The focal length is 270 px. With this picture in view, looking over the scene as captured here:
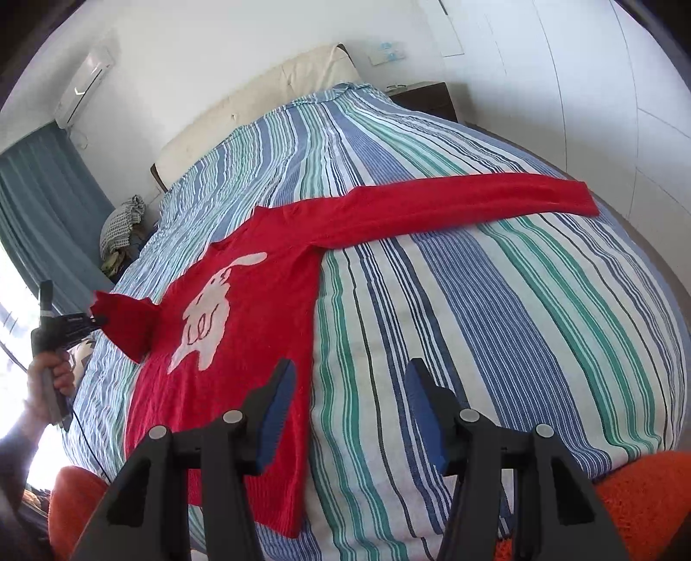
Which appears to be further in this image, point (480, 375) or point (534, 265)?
point (534, 265)

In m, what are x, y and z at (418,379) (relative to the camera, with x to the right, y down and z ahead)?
(0.027, 0.032, 0.098)

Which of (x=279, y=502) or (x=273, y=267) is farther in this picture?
(x=273, y=267)

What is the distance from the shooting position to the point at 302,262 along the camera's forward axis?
323mm

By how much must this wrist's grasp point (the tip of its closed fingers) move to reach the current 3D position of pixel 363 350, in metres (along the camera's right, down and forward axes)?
(0.011, 0.006, 0.082)

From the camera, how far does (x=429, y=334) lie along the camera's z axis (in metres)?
0.194

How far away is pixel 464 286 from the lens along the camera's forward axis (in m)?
0.207

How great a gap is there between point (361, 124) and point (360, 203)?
622 mm

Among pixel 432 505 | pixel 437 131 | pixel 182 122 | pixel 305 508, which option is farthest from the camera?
pixel 182 122

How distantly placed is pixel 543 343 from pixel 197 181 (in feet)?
6.061

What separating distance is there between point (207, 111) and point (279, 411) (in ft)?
6.848

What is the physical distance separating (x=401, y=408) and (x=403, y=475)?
47mm

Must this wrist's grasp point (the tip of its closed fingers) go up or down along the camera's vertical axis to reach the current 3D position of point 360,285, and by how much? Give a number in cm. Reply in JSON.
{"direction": "up", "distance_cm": 4.8}

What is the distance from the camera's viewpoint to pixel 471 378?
6.21 inches

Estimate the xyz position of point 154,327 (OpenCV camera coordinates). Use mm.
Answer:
(-383, 60, 424)

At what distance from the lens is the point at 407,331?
0.205 meters

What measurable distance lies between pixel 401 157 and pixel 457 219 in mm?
221

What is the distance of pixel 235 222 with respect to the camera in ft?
1.905

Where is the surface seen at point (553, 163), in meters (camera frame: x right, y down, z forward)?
(0.972, -0.635, 0.860)

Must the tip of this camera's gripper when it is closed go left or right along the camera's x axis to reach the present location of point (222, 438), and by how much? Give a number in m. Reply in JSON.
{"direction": "left", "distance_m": 0.038}

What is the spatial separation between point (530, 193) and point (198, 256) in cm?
65.0

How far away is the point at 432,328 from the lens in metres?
0.197

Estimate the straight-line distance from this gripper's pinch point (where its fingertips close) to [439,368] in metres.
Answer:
0.077

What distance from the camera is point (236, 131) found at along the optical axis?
1.382 metres

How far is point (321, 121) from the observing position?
1138mm

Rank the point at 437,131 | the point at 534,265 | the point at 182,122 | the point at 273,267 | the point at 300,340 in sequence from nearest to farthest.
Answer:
1. the point at 534,265
2. the point at 300,340
3. the point at 273,267
4. the point at 437,131
5. the point at 182,122

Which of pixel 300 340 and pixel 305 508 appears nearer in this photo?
pixel 305 508
